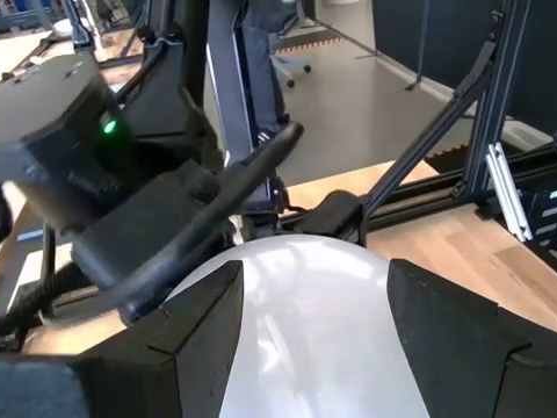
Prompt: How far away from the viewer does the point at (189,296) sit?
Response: 3.1 inches

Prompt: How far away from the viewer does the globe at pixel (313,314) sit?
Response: 4.5 inches

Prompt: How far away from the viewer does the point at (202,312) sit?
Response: 2.8 inches

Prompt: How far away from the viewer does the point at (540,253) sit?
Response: 17.9 inches

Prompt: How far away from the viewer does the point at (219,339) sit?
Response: 3.1 inches

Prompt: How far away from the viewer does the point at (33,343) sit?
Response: 17.6 inches

